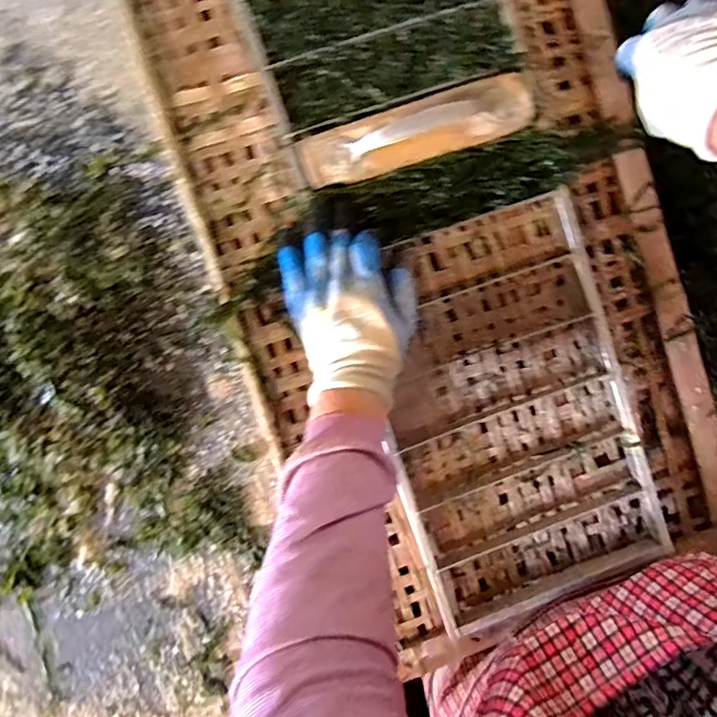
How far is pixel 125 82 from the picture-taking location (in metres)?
0.449

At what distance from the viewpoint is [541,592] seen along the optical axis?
1.736 feet

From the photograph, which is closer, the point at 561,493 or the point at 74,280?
the point at 74,280

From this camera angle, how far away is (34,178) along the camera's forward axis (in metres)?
0.460

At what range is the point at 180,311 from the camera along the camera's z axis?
1.559ft

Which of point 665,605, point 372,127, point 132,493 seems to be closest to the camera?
point 665,605

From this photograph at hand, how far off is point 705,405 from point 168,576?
1.870 feet

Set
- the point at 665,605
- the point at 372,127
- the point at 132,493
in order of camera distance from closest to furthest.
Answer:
the point at 665,605 < the point at 372,127 < the point at 132,493

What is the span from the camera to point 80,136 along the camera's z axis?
18.01 inches

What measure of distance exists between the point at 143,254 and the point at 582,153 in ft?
1.436

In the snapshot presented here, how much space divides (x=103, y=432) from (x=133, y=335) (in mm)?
90

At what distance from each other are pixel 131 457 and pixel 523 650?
37.1 cm

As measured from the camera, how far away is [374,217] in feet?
1.510

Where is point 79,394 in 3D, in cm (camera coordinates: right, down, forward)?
(-24.2, 2.9, 46.3)

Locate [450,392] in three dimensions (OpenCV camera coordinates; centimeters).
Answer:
(9.6, 3.3, 49.9)

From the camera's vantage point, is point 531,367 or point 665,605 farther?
point 531,367

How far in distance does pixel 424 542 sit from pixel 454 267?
27.5 cm

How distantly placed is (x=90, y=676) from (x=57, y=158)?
0.486 metres

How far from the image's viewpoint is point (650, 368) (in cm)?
50.1

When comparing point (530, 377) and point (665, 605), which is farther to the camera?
point (530, 377)

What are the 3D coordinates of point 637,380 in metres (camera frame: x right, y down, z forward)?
(0.301, 0.022, 0.505)

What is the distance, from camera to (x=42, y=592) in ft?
1.668

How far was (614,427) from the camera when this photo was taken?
0.493m
